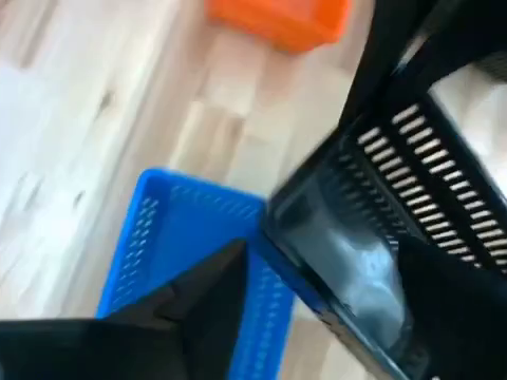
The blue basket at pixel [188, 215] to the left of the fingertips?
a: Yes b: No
a
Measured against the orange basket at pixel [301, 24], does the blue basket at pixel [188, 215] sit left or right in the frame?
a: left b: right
a
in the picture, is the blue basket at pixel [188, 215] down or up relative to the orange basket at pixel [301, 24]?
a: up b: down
b
